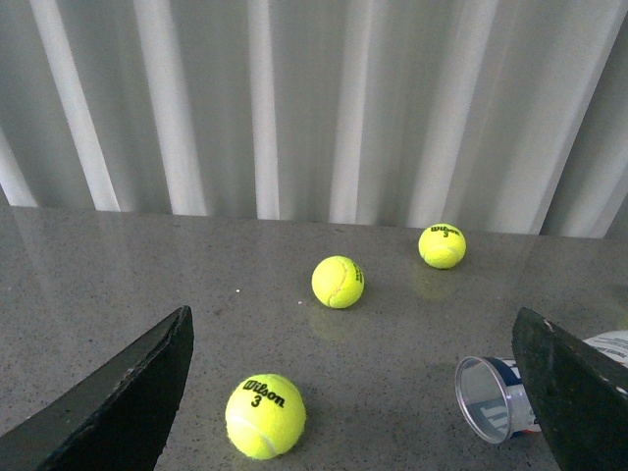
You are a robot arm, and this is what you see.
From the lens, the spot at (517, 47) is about 56.1 centimeters away.
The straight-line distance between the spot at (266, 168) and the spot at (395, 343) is 35.6 centimeters.
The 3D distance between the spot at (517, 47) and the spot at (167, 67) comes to 50.7 centimeters.
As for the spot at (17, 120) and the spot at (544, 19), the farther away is the spot at (17, 120).
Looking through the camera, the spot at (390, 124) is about 62.2 centimeters away.
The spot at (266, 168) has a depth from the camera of 65.4 centimeters.
